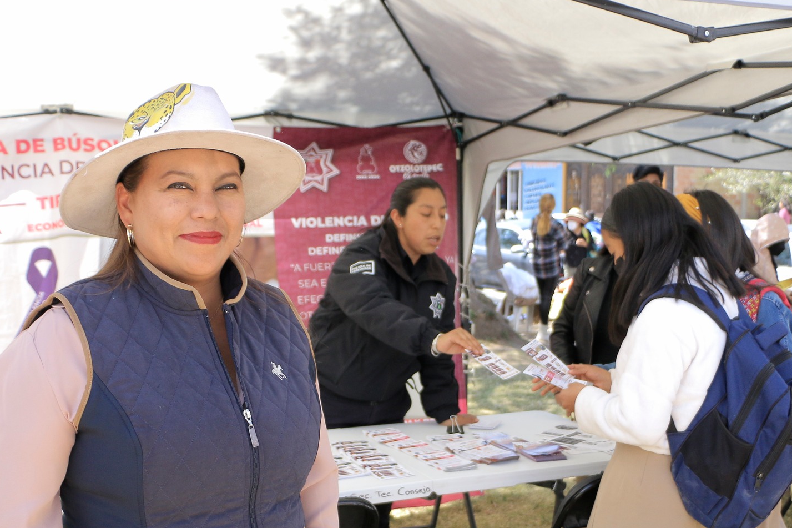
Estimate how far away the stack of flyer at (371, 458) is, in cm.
289.5
